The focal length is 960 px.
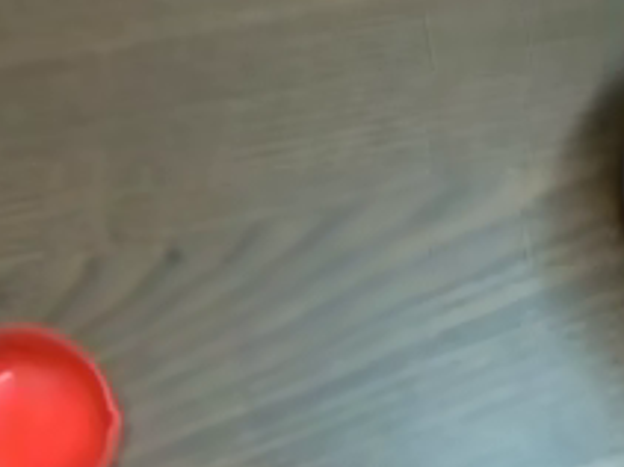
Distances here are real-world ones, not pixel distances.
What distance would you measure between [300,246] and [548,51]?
13.6 centimetres

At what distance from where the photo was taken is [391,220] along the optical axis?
1.237 ft

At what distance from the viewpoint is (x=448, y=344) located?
0.356m

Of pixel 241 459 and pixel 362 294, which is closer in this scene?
pixel 241 459

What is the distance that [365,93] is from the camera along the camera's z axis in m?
0.401

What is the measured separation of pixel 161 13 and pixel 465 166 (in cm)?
14.3

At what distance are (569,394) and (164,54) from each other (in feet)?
0.700

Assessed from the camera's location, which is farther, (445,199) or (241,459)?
(445,199)

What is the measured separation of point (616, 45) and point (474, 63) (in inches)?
2.44

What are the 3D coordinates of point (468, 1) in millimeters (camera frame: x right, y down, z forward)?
(68, -98, 416)

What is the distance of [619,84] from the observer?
0.398 meters

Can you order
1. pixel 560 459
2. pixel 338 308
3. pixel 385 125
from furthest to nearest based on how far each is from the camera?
pixel 385 125
pixel 338 308
pixel 560 459

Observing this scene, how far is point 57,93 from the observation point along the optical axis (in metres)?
0.406

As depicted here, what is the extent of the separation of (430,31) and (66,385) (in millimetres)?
205

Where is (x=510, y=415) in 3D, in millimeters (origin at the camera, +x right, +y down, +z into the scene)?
(73, 67, 344)

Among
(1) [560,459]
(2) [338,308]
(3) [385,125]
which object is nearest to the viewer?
(1) [560,459]

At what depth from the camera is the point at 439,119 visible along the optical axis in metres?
0.394

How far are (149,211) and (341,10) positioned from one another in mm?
119

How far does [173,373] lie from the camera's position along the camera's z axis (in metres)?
0.357

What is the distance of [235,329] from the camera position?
36.3 cm

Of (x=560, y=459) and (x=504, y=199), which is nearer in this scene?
(x=560, y=459)

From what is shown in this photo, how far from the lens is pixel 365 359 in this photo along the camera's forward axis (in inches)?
13.99

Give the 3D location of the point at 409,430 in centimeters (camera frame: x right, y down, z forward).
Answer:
(3.6, 7.1, 34.4)
